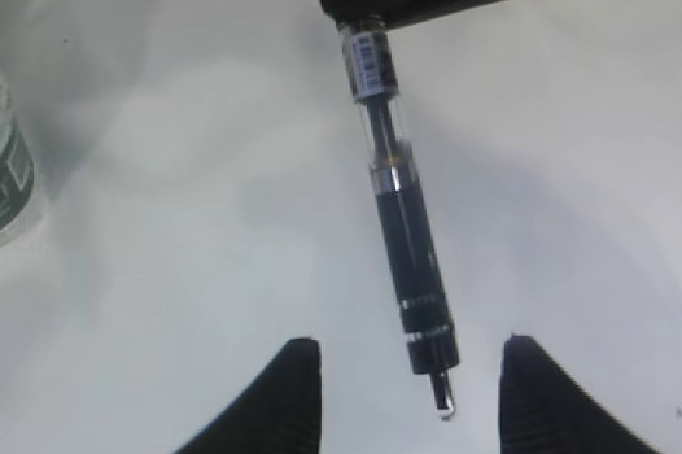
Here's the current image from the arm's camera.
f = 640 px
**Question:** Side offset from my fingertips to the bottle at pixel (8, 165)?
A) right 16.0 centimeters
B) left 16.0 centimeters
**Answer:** B

